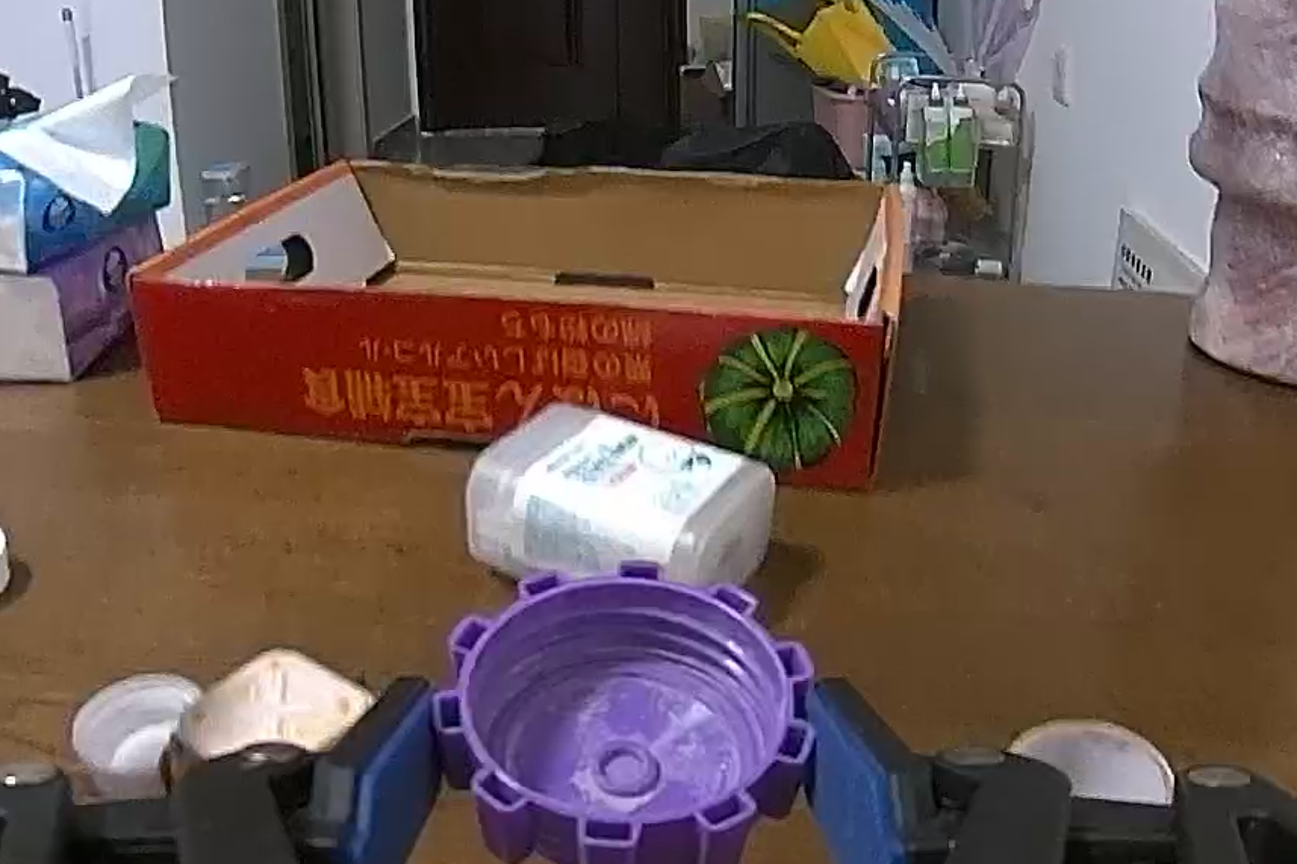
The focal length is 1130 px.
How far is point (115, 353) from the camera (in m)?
0.581
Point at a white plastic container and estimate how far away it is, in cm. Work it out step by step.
Position in the image: (583, 491)
Endpoints: (468, 487), (774, 500)
Apparent span = √((774 − 468)² + (500 − 487)²) = 306 px
Physical span ≈ 9.9 cm
Distance from the camera = focal length × physical span / apparent span = 1130 × 9.9 / 306 = 36.6 cm
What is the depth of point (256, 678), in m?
0.281
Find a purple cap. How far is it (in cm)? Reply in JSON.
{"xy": [616, 722], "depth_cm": 15.0}
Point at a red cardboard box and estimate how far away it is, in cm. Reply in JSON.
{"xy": [373, 298], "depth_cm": 44.0}
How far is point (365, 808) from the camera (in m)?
0.102
